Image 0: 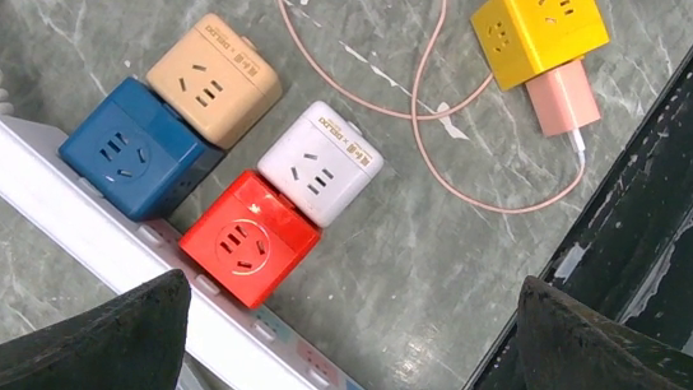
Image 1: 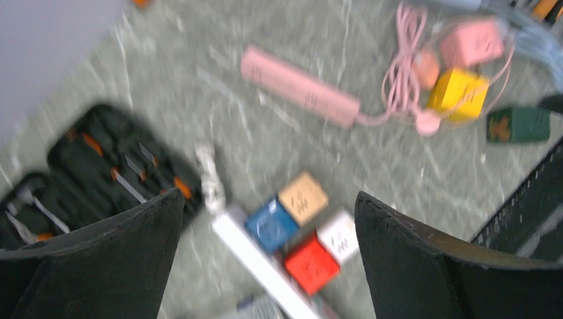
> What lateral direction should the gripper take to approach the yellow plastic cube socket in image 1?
right
